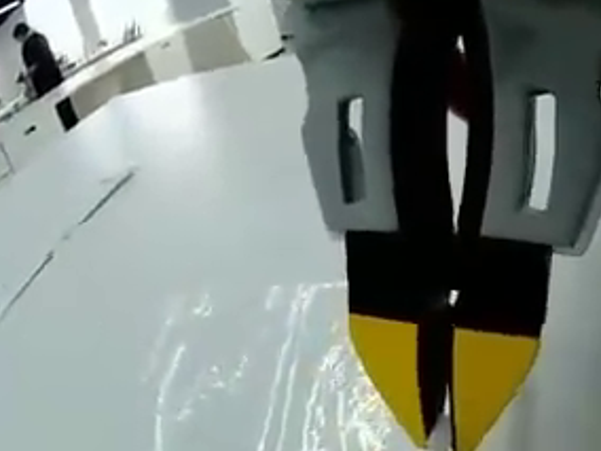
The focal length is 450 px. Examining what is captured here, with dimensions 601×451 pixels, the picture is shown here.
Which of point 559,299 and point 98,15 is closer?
point 559,299

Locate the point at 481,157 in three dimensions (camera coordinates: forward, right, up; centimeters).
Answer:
(9.3, 3.9, 1.6)

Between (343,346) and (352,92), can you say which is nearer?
(352,92)

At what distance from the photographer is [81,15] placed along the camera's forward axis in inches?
183.16

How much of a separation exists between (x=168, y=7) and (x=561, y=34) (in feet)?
16.722

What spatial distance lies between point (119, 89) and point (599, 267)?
3469 mm

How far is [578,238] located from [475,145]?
0.103ft

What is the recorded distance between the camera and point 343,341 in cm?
24.5

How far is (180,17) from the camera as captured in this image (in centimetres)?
428.7

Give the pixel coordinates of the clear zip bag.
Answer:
(257, 426)

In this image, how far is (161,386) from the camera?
0.863 ft

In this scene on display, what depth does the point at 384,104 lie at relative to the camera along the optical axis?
0.322 feet

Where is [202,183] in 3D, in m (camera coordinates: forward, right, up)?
(0.485, -0.109, 0.046)

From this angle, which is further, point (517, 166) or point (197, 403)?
point (197, 403)

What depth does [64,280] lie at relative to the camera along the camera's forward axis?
16.65 inches

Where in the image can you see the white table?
(13, 447)

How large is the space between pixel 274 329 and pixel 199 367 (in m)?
0.053

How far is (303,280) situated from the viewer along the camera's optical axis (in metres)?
0.300

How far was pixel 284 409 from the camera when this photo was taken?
22.1 cm
